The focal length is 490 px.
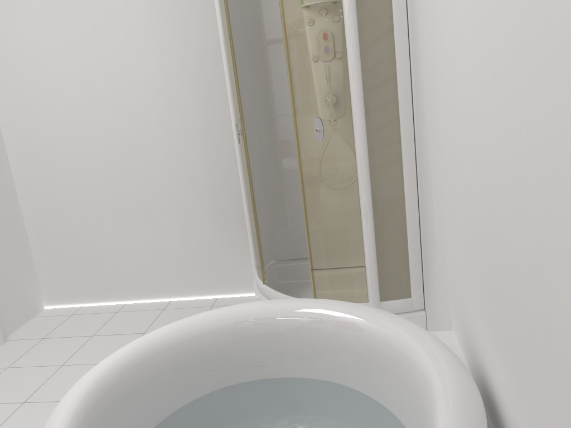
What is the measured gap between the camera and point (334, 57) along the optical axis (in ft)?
6.72

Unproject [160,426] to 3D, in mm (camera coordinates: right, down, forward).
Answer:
(-348, 590, 1376)

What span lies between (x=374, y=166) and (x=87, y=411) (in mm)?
1461

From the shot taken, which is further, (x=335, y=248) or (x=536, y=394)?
(x=335, y=248)

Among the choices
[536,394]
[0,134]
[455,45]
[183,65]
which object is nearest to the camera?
[536,394]

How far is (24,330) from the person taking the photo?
3.23 m

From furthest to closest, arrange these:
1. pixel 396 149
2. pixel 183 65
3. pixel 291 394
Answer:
pixel 183 65 → pixel 396 149 → pixel 291 394

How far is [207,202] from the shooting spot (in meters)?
3.23

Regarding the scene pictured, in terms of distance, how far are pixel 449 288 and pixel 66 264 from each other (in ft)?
9.18

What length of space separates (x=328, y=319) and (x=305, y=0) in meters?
1.31

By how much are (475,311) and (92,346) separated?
2.36 m

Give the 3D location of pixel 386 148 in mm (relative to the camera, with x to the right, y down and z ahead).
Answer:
(432, -281, 2122)

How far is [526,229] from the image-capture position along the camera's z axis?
2.60ft

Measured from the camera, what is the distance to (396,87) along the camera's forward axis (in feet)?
6.78

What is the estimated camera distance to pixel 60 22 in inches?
120

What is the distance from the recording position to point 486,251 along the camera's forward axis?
41.7 inches

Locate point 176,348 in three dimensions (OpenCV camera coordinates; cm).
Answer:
(-32, 39, 144)

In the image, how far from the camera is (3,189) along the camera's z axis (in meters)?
3.25

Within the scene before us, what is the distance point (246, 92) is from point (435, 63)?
1656 mm

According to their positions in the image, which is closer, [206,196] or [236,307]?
[236,307]

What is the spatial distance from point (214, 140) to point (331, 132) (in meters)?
1.19

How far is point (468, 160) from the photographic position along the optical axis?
1153mm

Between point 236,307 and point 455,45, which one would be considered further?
point 236,307
